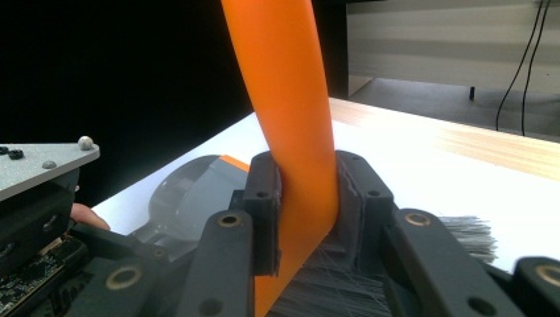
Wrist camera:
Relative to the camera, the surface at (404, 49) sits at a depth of 1370 mm.
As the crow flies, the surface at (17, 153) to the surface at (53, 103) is 544 mm.
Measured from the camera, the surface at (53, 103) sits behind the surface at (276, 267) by 473 mm.
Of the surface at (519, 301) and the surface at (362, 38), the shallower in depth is the surface at (519, 301).
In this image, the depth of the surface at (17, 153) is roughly 125 mm.
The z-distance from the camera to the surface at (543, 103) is 1401 mm.
